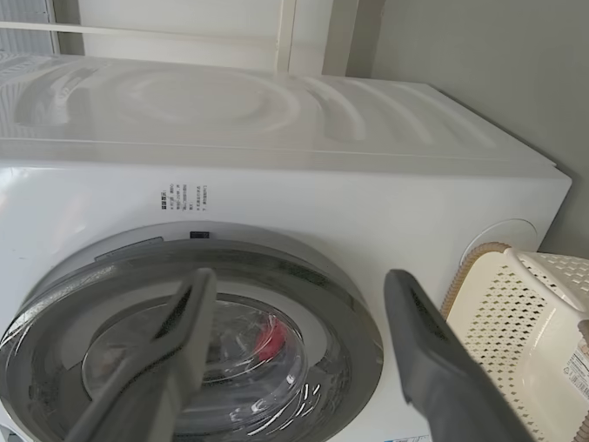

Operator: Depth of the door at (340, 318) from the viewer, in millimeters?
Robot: 503
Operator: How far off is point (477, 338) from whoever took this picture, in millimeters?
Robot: 611
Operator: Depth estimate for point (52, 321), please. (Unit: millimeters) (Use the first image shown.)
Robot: 445
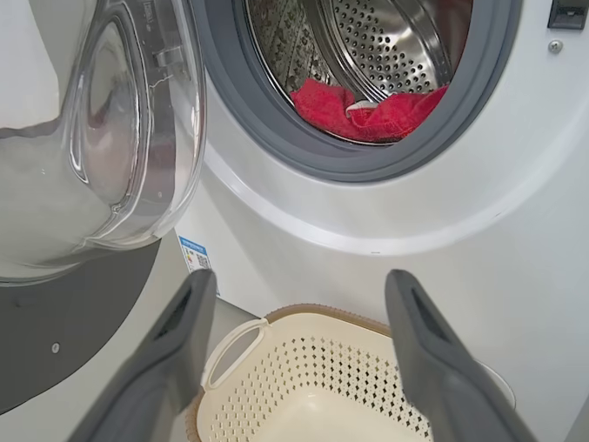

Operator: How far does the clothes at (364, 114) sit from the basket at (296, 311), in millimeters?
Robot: 256
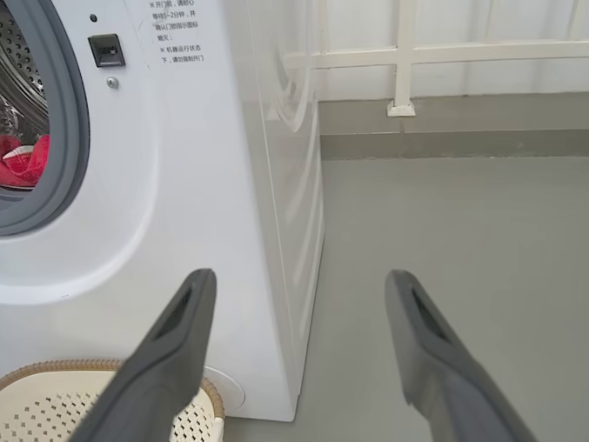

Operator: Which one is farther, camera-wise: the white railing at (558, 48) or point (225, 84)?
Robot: white railing at (558, 48)
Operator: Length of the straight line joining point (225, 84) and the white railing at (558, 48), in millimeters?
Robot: 1154
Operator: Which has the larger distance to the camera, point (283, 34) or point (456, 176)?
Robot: point (456, 176)
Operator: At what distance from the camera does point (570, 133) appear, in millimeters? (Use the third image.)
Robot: 1084
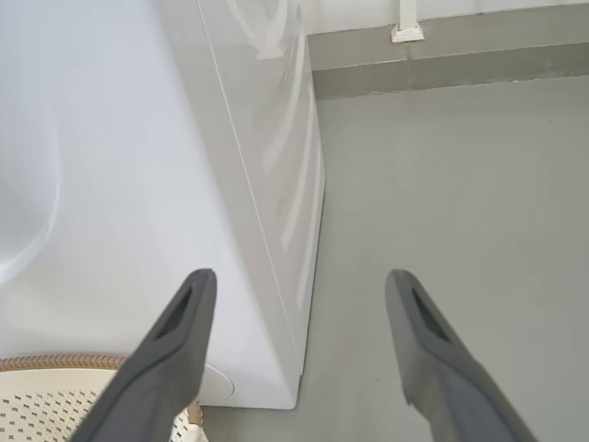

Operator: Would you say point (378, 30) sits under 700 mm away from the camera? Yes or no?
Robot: No
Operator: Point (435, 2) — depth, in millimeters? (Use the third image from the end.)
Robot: 679
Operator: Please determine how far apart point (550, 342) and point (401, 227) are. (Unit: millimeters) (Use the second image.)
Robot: 176
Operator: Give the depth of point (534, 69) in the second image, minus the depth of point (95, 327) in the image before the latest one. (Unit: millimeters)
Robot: -155
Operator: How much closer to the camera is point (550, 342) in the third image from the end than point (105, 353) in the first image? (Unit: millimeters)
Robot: 139
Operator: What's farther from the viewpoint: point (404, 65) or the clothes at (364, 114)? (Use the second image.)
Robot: point (404, 65)
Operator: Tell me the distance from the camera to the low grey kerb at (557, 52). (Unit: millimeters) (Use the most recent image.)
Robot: 952
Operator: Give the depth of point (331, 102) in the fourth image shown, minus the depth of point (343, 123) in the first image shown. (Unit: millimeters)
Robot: 447
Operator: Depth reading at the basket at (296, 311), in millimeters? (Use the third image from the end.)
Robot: 543
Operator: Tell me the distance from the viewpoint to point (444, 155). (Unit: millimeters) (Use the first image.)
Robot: 548
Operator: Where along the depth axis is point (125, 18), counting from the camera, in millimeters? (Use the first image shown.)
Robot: 1271
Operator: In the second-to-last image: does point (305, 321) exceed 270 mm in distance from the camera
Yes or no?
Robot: Yes
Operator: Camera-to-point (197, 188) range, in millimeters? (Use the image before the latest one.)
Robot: 346
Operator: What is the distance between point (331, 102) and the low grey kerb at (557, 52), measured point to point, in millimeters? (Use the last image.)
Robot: 500
